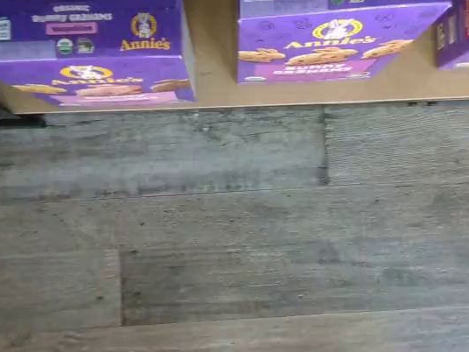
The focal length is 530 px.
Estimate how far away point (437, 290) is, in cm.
59.3
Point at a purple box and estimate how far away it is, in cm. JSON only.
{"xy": [326, 14], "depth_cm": 34.5}
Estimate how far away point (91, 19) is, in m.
0.337
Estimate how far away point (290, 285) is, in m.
0.592
